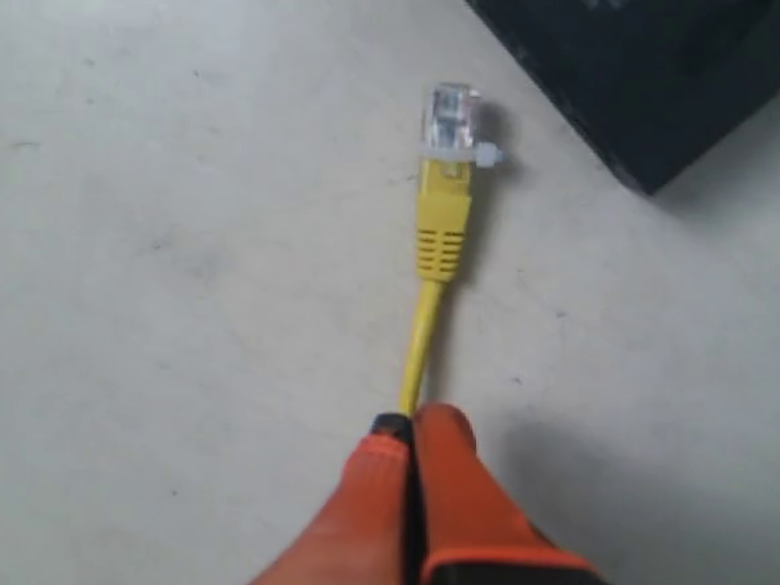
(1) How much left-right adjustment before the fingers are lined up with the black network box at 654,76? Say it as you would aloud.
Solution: right four centimetres
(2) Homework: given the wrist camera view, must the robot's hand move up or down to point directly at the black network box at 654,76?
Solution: up
